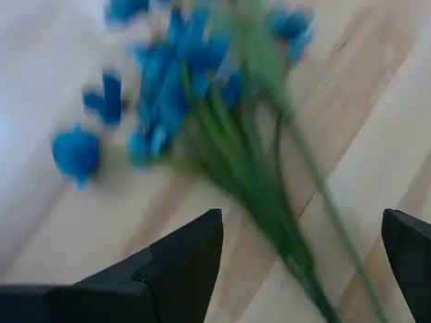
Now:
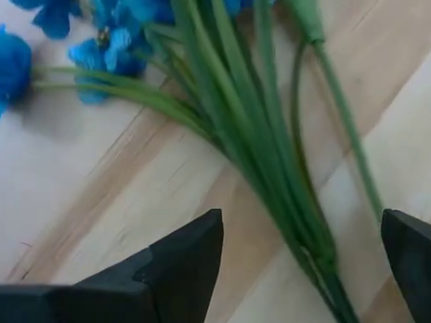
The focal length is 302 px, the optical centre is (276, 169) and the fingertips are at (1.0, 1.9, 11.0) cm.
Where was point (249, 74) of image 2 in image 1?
[241, 141]
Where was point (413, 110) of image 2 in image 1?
[362, 154]
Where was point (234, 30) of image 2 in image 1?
[231, 116]
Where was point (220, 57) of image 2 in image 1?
[220, 132]
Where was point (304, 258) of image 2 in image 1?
[292, 264]
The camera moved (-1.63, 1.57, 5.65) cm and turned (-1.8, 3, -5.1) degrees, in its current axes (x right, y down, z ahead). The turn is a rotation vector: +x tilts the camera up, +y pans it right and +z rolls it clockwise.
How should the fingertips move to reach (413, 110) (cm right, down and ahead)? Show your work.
Match in image 1: (362, 154)
Lens distortion: small
Corrected for the turn = (362, 154) rotated by (1.8, -3, 5.1) degrees = (347, 152)
Parallax in x = 347 - 413 = -66 px
Pixels from centre = 347 - 276 = 71 px
Depth = (focal length · move right - pixels from centre · move ahead) / parallax = (302 · (-1.63) - 71 · 5.65) / (-66) = (-492.26 - 401.15) / (-66) = -893.41 / (-66) = 13.5 cm
Right of the camera = (x - centre x) · depth / focal length = (413 - 276) · 13.5 / 302 = 6.1 cm
Down from the camera = (y - centre y) · depth / focal length = (110 - 169) · 13.5 / 302 = -2.6 cm
From the fingertips = (right, down, depth) - fingertips = (6.1, -2.6, 13.5) - (1.0, 1.9, 11.0) = (5.1, -4.5, 2.5) cm
Between the fingers? no
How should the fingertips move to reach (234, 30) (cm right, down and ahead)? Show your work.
Match in image 1: (231, 116)
Lens distortion: small
Corrected for the turn = (231, 116) rotated by (1.8, -3, 5.1) degrees = (220, 101)
Parallax in y = 101 - 30 = 71 px
Pixels from centre = 101 - 169 = -68 px
Depth = (focal length · move down - pixels from centre · move ahead) / parallax = (302 · 1.57 - (-68) · 5.65) / 71 = (474.14 - (-384.2)) / 71 = 858.34 / 71 = 12.1 cm
Right of the camera = (x - centre x) · depth / focal length = (234 - 276) · 12.1 / 302 = -1.7 cm
Down from the camera = (y - centre y) · depth / focal length = (30 - 169) · 12.1 / 302 = -5.6 cm
From the fingertips = (right, down, depth) - fingertips = (-1.7, -5.6, 12.1) - (1.0, 1.9, 11.0) = (-2.7, -7.5, 1.1) cm
Between the fingers? no
